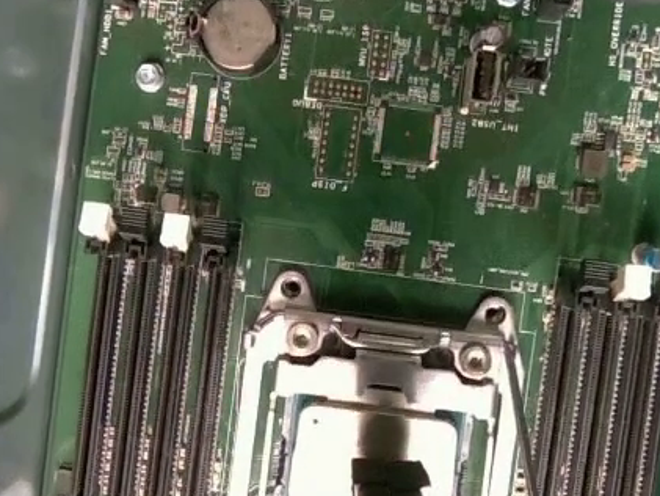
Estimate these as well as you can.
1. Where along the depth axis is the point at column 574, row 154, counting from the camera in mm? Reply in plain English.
It's 167 millimeters away.
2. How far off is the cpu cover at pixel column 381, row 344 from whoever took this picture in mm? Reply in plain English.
It's roughly 167 millimeters from the lens.
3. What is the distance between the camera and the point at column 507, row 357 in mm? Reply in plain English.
I'd estimate 166 millimeters.
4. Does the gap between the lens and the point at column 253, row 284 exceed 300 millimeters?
No
